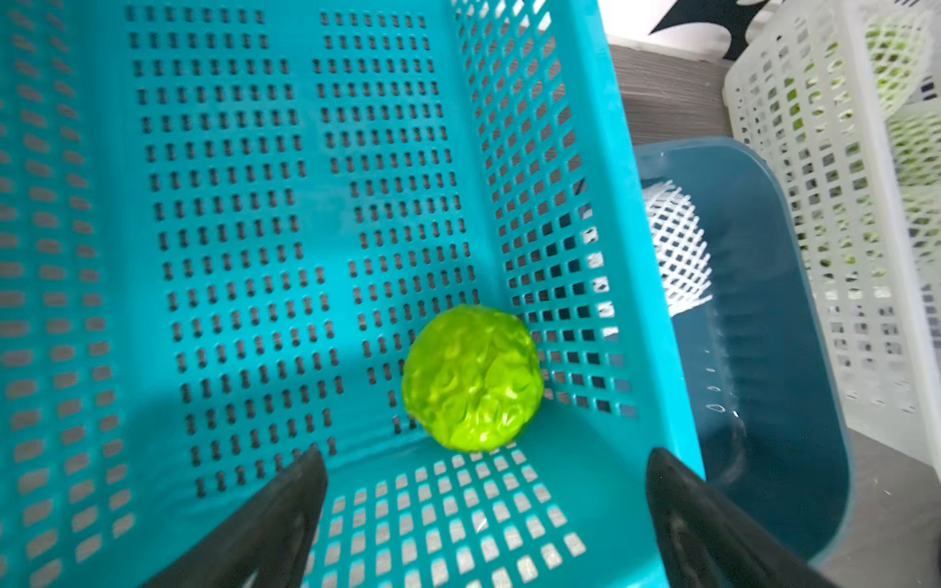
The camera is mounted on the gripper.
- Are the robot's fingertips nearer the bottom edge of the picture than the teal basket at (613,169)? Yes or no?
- Yes.
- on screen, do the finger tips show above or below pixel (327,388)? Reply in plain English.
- In the image, the finger tips are below pixel (327,388).
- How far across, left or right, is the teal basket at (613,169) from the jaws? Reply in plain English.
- The left-right offset of the teal basket at (613,169) with respect to the end effector is 5.3cm to the right.
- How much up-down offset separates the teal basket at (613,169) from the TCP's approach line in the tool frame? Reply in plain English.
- Aligning the fingers with the teal basket at (613,169), as seen in the wrist camera, takes a vertical move of 6.7cm up.
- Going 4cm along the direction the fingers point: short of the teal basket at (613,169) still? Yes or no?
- yes
